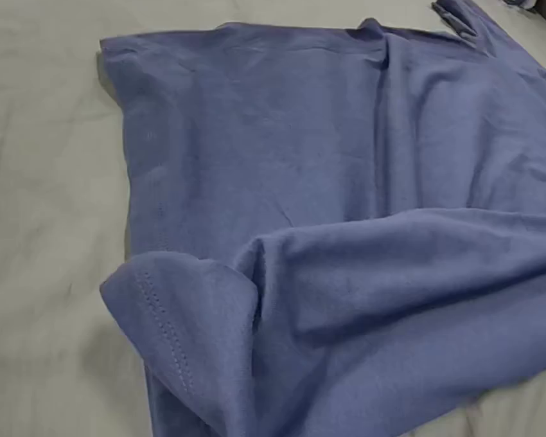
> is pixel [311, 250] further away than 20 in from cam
No
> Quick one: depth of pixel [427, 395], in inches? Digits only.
6.3
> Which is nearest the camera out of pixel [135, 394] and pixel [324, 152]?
pixel [135, 394]
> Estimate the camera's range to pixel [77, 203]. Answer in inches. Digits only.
7.7
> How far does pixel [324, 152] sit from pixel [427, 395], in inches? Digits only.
6.3
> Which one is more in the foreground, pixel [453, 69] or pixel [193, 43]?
pixel [193, 43]
